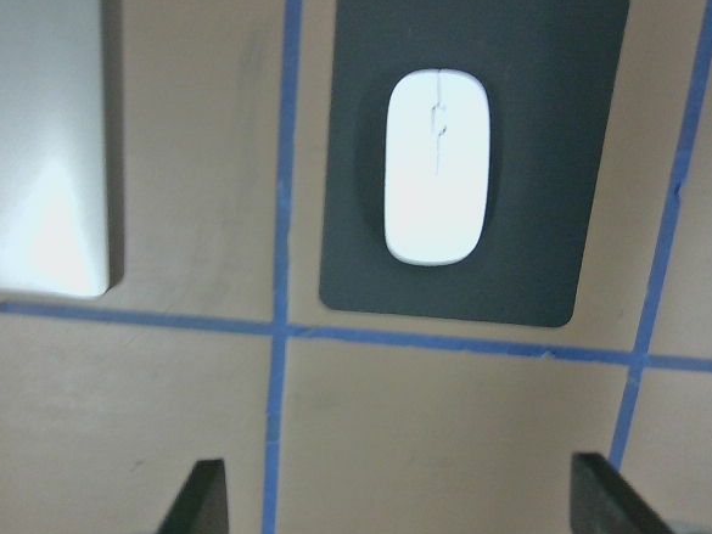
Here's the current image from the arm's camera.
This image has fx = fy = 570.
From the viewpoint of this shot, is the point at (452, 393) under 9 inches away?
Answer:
No.
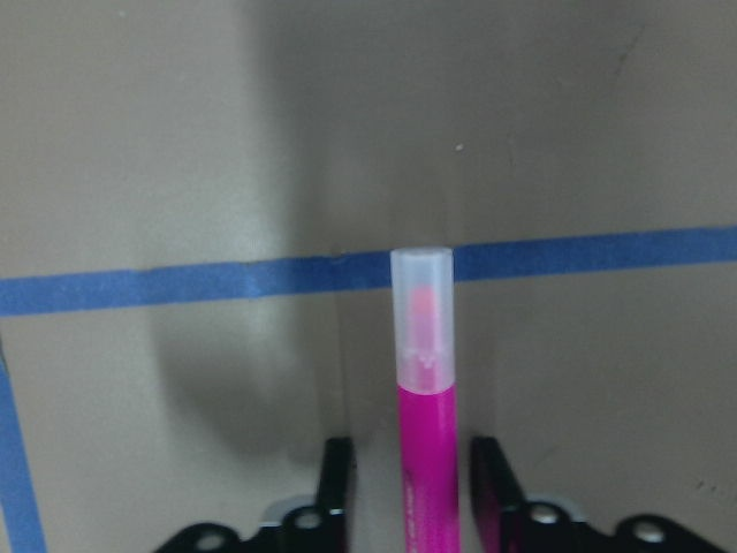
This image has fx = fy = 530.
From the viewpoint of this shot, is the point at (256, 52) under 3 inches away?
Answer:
No.
